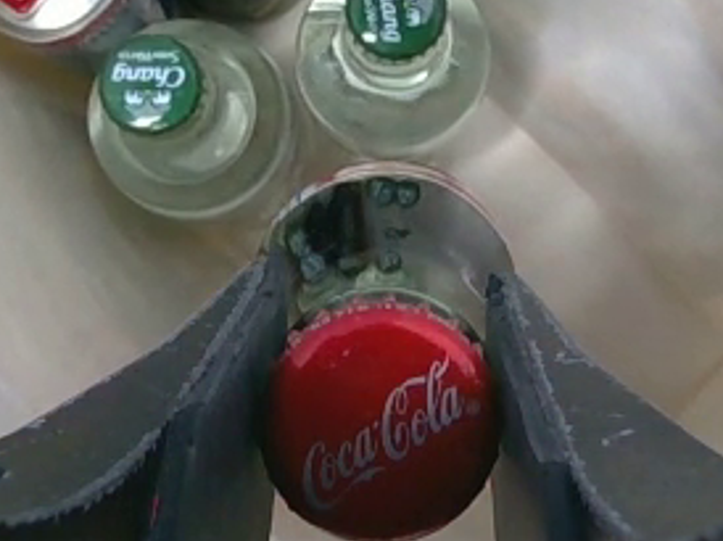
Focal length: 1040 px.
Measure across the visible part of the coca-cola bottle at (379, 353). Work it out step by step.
Actual size ≈ 2.1 cm
Opposite edges: (286, 350), (484, 358)
Apparent size = √((484 − 286)² + (358 − 350)²) = 198 px
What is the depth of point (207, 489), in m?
0.072
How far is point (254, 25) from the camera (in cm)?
43.6
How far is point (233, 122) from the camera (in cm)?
30.5
